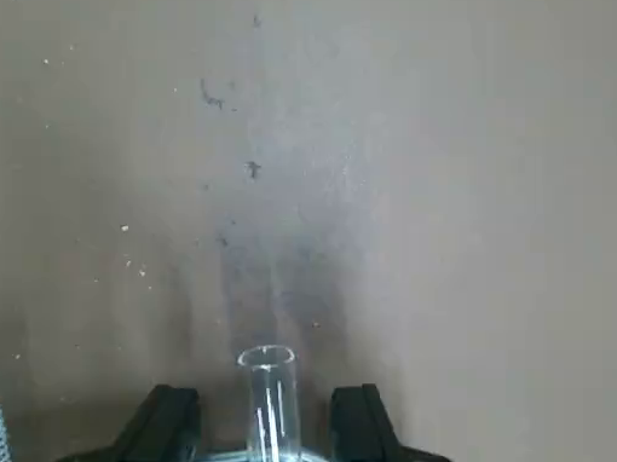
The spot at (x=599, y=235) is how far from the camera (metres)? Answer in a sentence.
The spot at (x=599, y=235) is at a depth of 0.196 m.
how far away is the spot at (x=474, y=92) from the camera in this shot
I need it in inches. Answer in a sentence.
Along the camera's viewing axis, the spot at (x=474, y=92) is 7.8 in out.
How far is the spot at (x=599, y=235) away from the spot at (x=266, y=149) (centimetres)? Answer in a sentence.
The spot at (x=266, y=149) lies at a distance from the spot at (x=599, y=235) of about 14.2 cm.
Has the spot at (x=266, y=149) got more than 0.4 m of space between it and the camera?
no
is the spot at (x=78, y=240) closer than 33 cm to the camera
yes
